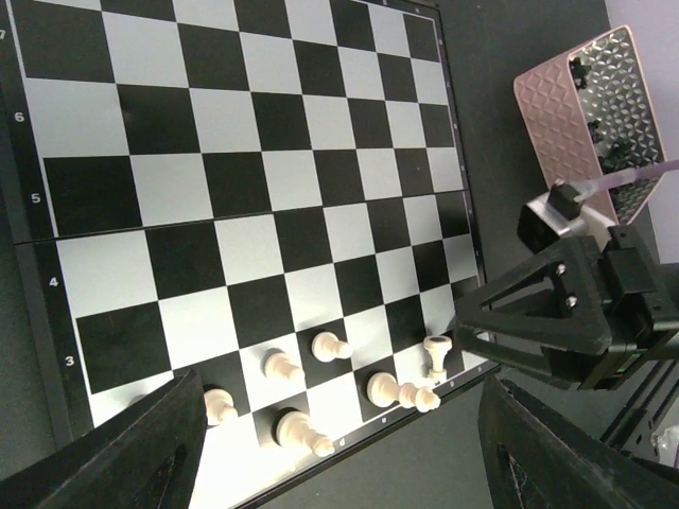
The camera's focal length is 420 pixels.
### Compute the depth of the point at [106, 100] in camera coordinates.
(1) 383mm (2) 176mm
2

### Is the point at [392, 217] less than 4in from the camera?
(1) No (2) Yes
1

